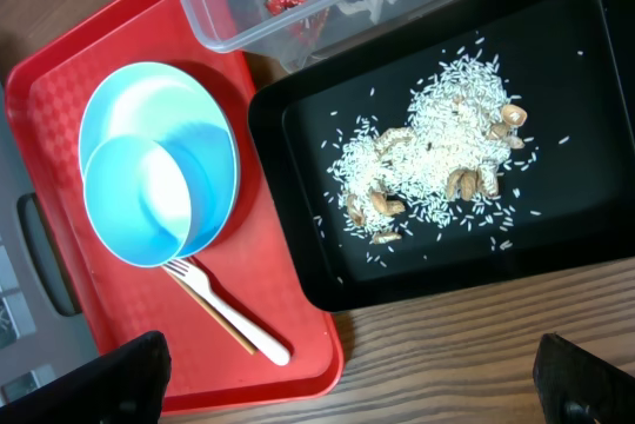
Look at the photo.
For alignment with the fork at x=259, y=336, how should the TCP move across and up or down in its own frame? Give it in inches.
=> 3.6 inches left and 7.6 inches down.
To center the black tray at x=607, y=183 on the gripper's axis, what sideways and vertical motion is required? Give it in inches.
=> 7.1 inches right and 0.9 inches down.
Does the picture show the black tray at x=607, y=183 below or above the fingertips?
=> Above.
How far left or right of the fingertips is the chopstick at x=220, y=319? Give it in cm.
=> 13.4 centimetres left.
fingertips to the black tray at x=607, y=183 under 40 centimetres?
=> Yes.
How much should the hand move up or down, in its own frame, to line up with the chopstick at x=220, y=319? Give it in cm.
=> 18.8 centimetres down.
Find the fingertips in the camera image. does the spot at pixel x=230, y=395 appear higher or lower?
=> Lower.
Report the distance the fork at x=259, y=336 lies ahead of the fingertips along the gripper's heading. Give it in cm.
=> Approx. 21.5 centimetres.
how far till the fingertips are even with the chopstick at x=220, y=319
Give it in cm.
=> Approx. 23.2 centimetres.
